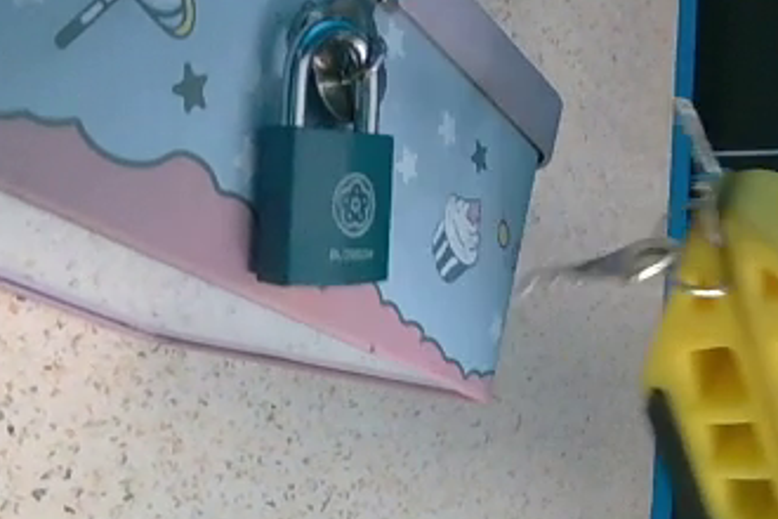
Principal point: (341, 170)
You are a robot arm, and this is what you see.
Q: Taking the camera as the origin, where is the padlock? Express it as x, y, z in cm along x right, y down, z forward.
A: (-0.3, 0.5, 14.0)
